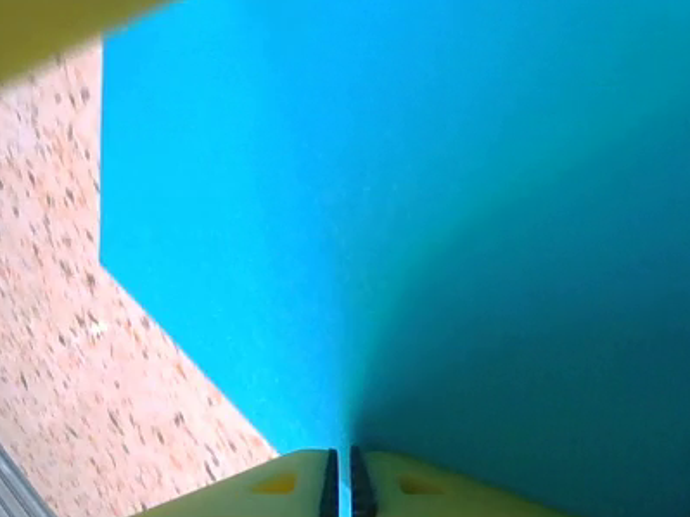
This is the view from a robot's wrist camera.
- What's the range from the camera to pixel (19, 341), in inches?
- 7.4 in
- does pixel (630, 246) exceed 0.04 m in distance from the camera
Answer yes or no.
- yes
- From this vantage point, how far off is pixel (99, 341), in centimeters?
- 14.6 cm
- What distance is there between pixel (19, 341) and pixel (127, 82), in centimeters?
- 11.7 cm
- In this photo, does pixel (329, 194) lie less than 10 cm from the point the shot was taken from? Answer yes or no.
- yes
